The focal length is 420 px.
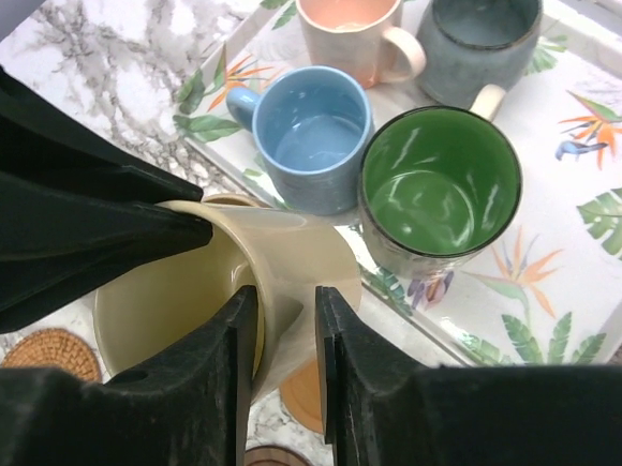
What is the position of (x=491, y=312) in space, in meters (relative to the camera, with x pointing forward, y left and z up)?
(0.350, -0.150, -0.066)

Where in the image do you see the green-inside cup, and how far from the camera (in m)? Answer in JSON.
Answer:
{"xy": [441, 185], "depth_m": 0.365}

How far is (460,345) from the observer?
13.67 inches

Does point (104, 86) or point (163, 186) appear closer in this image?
point (163, 186)

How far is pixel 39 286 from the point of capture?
12.2 cm

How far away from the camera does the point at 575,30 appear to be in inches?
15.58

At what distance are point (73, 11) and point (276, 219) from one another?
49.3 centimetres

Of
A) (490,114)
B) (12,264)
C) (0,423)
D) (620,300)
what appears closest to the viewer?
(0,423)

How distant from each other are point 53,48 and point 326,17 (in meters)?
0.327

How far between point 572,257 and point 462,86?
17.0 cm

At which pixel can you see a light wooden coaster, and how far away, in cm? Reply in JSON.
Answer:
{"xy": [310, 390], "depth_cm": 35.0}

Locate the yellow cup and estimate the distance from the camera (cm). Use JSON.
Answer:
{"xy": [176, 294], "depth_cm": 18.6}

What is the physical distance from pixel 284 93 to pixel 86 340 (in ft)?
0.955

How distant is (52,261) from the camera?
0.396 feet

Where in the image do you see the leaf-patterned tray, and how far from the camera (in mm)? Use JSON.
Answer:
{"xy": [593, 196], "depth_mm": 363}

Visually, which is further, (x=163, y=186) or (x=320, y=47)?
(x=320, y=47)

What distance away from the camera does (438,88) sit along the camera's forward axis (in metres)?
0.356

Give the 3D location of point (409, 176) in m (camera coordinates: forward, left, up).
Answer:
(0.372, -0.086, 0.050)

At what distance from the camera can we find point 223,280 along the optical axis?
20.5 cm

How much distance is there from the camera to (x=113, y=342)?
0.160 metres

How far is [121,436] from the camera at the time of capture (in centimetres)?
4.0
